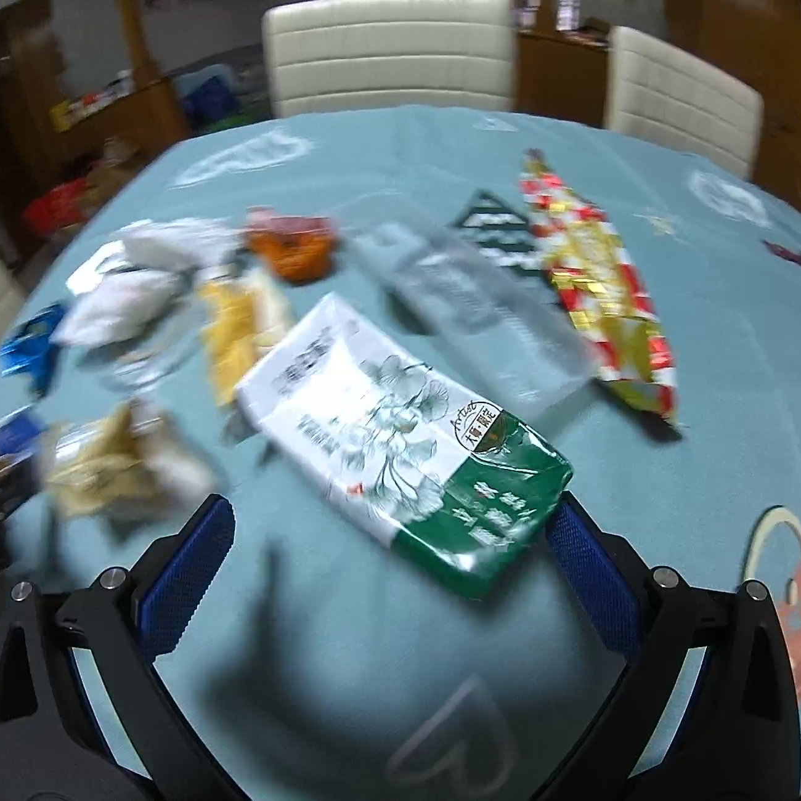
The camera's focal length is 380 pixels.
Prompt: Seen from the camera, does reaching the white-and-green pack at x=403, y=438 from its left put the hand between the red-and-gold wrapper at x=600, y=290 and the white-and-green pack at x=403, y=438?
Response: no

Prompt: In this photo, which way should my eyes move to go from the white-and-green pack at x=403, y=438 to the red-and-gold wrapper at x=600, y=290, left or right?
Response: right

Prompt: If the camera's far clipping plane were pulled steadily inward, which of the red-and-gold wrapper at x=600, y=290 or the white-and-green pack at x=403, y=438 would get clipped first?
Response: the red-and-gold wrapper

Prompt: If a loop walks image rows from top to bottom, which of the white-and-green pack at x=403, y=438 or the red-and-gold wrapper at x=600, y=290 does it hit last?
Response: the white-and-green pack

Prompt: If a radar at the camera scanned the scene, which of the red-and-gold wrapper at x=600, y=290 or the white-and-green pack at x=403, y=438 would give the shorter echo delay?
Response: the white-and-green pack

